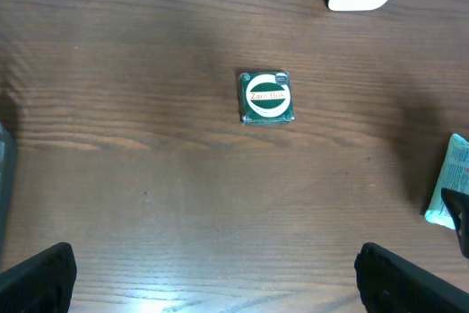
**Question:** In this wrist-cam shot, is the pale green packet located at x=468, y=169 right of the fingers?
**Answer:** Yes.

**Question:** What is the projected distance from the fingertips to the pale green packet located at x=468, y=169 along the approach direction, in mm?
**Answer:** 258 millimetres.

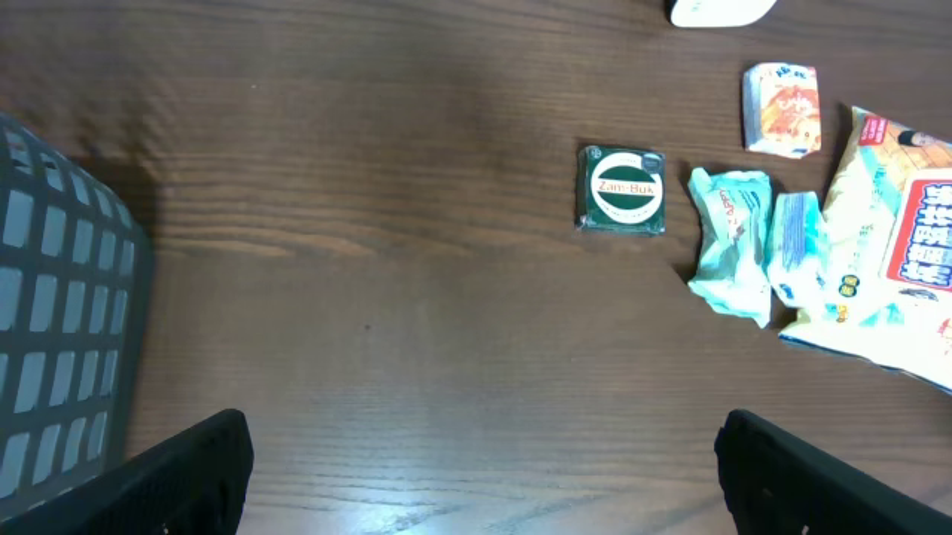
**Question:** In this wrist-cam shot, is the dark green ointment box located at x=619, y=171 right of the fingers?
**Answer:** Yes.

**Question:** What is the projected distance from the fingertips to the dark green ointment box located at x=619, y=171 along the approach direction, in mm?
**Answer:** 295 millimetres.

